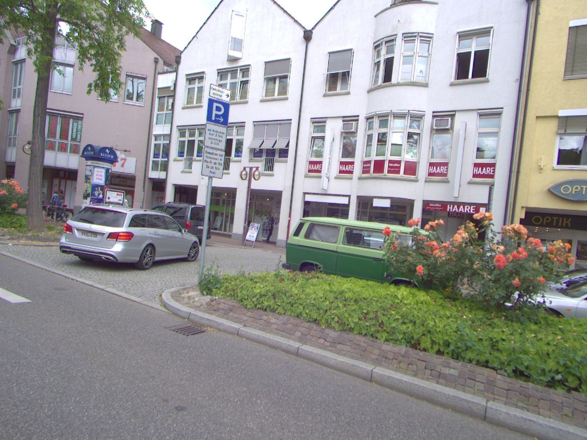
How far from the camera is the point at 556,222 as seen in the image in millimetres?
15897

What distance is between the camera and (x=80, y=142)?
2710 centimetres

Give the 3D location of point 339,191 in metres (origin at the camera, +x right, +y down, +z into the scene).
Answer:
(2.37, -1.42, 18.59)

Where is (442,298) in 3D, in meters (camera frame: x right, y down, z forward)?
(2.43, 1.23, 5.89)

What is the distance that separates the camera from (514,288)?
4771 millimetres

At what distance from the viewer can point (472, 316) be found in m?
4.79

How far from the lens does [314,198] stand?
1938 centimetres

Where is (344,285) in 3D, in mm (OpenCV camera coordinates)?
(896, 1110, 6347)

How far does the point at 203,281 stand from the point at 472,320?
238 inches

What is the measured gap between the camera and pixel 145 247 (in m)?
9.02

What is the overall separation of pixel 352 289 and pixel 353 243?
4.58 meters

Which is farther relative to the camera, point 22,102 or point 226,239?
point 22,102

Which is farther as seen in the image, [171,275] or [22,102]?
[22,102]

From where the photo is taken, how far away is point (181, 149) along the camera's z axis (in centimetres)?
2576

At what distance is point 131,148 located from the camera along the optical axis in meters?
27.7

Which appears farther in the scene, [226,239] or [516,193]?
[226,239]

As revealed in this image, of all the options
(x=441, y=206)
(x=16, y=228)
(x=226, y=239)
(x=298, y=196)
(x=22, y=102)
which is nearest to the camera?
(x=16, y=228)

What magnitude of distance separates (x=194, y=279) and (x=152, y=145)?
2202 cm

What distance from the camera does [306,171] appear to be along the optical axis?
19.7 metres

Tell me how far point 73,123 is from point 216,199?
12227 millimetres

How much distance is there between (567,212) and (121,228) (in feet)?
54.3

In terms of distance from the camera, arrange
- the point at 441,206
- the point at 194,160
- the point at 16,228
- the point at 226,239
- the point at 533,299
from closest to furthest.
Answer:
the point at 533,299, the point at 16,228, the point at 441,206, the point at 226,239, the point at 194,160

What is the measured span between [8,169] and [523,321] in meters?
40.1
